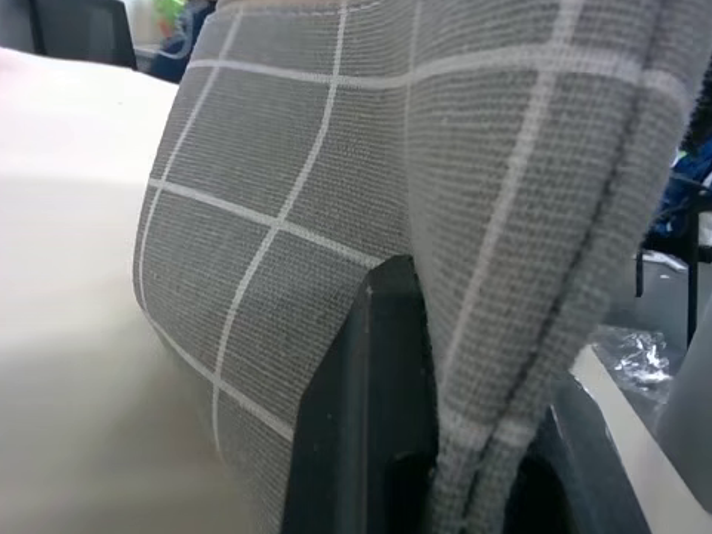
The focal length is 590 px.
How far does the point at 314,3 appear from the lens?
0.128 m

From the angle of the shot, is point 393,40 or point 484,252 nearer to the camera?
point 484,252

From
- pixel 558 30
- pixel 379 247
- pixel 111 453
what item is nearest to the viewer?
pixel 558 30

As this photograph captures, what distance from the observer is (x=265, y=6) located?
5.65 inches

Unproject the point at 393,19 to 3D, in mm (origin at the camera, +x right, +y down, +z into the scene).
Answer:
(7, -45, 104)

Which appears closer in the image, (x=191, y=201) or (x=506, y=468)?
(x=506, y=468)

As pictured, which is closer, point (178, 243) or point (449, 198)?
point (449, 198)

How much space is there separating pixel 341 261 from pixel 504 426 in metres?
0.052

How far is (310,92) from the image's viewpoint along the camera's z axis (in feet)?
0.408

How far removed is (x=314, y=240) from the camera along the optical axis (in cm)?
10.9

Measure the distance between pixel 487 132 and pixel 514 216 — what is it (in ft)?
0.034

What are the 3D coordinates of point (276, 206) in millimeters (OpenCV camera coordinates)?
(-16, -13, 121)

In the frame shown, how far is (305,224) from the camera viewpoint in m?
0.113

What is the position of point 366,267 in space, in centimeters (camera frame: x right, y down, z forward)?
(0.2, 0.0, 9.9)

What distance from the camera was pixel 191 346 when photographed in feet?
0.422

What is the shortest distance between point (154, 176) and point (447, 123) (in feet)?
0.374

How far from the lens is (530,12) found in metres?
0.060

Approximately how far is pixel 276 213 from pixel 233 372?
3.2 cm

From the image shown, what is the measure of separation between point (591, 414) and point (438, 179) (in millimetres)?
32

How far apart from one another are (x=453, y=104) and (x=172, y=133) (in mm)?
114

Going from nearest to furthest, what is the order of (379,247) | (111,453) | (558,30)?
(558,30)
(379,247)
(111,453)

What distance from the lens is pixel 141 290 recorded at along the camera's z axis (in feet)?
0.504

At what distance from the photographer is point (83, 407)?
149mm
